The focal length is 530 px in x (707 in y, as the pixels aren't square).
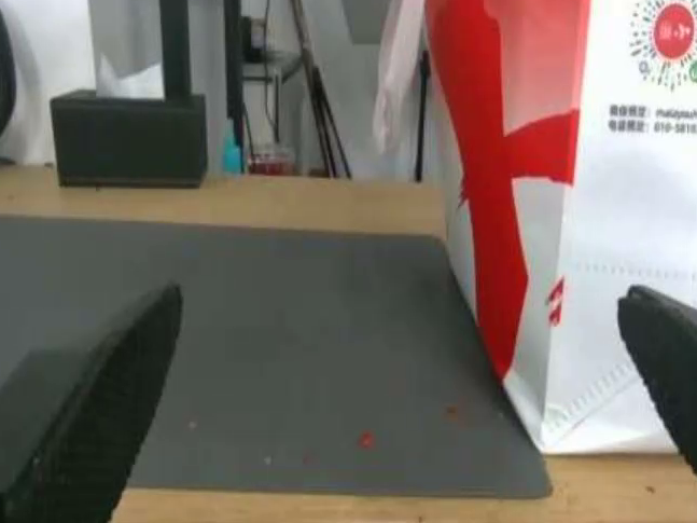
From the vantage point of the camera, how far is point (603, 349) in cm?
30.3

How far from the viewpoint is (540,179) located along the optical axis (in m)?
0.30

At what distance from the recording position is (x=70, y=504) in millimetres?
79

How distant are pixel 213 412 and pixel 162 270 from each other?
0.23 metres

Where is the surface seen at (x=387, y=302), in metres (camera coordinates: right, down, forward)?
(0.039, 0.030, 0.503)

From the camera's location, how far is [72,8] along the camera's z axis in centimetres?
84.3

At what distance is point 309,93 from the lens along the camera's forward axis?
2.92 meters

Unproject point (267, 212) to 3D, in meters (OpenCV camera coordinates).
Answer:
(-0.110, -0.050, 0.736)

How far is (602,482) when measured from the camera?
0.30m

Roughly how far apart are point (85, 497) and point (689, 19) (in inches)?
12.38

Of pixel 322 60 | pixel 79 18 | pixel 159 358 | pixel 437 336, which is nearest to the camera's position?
pixel 159 358

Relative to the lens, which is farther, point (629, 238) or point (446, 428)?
point (446, 428)

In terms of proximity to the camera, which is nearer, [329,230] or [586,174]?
[586,174]

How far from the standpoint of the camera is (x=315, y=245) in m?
0.63

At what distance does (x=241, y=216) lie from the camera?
719 millimetres

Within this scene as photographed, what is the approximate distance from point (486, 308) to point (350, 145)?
9.230ft

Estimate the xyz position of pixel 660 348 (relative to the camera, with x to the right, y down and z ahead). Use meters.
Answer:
(0.062, 0.013, 0.102)

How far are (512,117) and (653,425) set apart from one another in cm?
16.3

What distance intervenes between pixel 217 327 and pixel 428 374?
0.18m

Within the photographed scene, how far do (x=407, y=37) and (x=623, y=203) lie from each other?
155 millimetres

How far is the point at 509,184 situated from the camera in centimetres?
32.2

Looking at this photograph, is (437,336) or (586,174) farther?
(437,336)

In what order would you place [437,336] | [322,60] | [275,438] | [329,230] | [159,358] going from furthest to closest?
[322,60], [329,230], [437,336], [275,438], [159,358]
